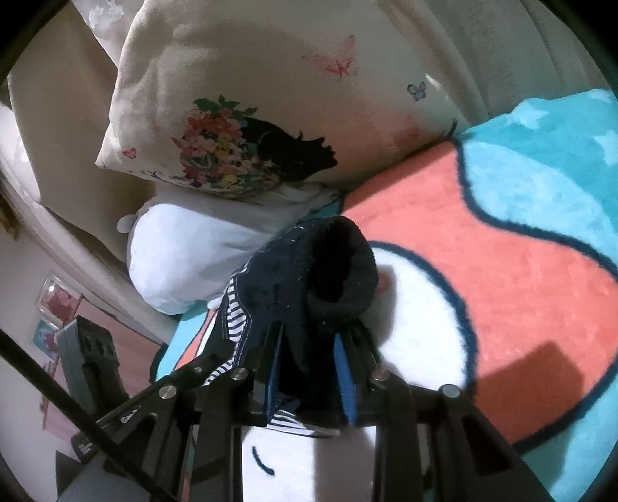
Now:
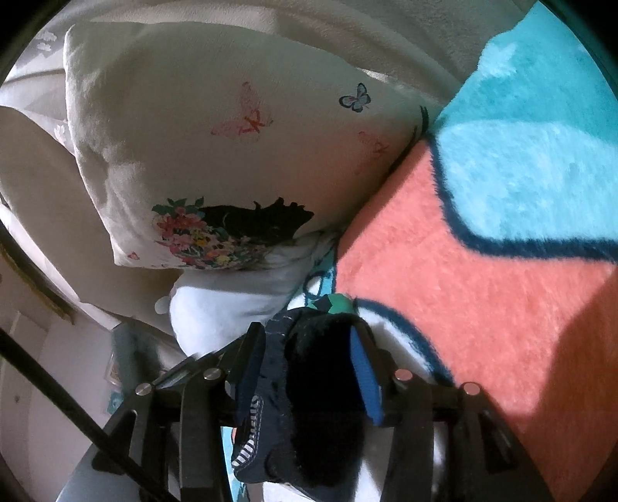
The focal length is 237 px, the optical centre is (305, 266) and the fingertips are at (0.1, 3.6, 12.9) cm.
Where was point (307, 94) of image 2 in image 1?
[390, 69]
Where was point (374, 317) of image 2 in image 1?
[389, 256]
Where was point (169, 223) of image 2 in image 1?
[204, 121]
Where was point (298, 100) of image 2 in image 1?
[382, 70]
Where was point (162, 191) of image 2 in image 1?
[219, 86]
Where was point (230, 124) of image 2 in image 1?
[323, 58]
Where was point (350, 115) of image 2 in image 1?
[409, 100]
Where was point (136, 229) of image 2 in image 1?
[158, 119]
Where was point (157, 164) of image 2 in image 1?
[233, 59]
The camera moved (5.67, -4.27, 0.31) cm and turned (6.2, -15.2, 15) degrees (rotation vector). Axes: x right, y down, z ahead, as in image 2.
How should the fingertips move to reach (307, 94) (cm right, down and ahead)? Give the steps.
In image 1: (390, 69)
Lens distortion: too large to triangulate
Depth ≈ 12.1 cm
Right of the camera ≈ 0.1 cm
Down from the camera ≈ -10.9 cm
From the fingertips = (right, down, depth) − fingertips = (0.1, -10.9, 12.1) − (0.1, 3.6, 12.9) = (0.0, -14.5, -0.8) cm
Between the fingers? no
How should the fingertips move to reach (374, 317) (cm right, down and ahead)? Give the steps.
In image 1: (389, 256)
Lens distortion: small
With the camera's turn undone = (389, 256) rotated by (-6.2, 15.2, -15) degrees = (465, 249)
Parallax in x = 465 − 374 = 91 px
Pixels from centre = 465 − 305 = 160 px
Depth = (focal length × move right − pixels from centre × move ahead) / parallax = (237 × 5.67 − 160 × 0.31) / 91 = (1343.79 − 49.6) / 91 = 1294.19 / 91 = 14.2 cm
Right of the camera ≈ 4.3 cm
Down from the camera ≈ 3.2 cm
From the fingertips = (right, down, depth) − fingertips = (4.3, 3.2, 14.2) − (0.1, 3.6, 12.9) = (4.2, -0.4, 1.3) cm
Between the fingers? maybe
